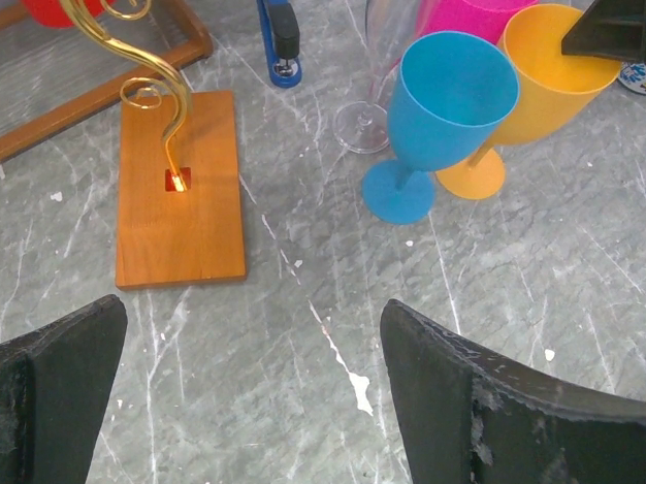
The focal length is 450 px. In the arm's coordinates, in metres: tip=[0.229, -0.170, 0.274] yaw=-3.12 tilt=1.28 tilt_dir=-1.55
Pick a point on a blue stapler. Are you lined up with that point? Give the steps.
Blue stapler: at (279, 23)
Going straight down, the gripper lands at: (260, 383)
Gap right in the image ≈ 0.013 m
Gap up in the image ≈ 0.357 m
Image right, in the arm's axes = (cos(yaw), sin(yaw)) = (cos(-3.12), sin(-3.12)) = (-1.000, -0.022)
Image up, in the arm's axes = (-sin(yaw), cos(yaw)) = (0.022, -1.000)
Move = gap right · image right + gap up · image up = 0.013 · (-1.000, -0.022) + 0.357 · (0.022, -1.000) = (-0.005, -0.357) m
New position = tip + move = (0.229, -0.170) + (-0.005, -0.357) = (0.224, -0.527) m
Distance to move = √((-0.005)² + (-0.357)²) = 0.357 m
Lined up (within 0.02 m)? 0.357 ≥ 0.02, so no
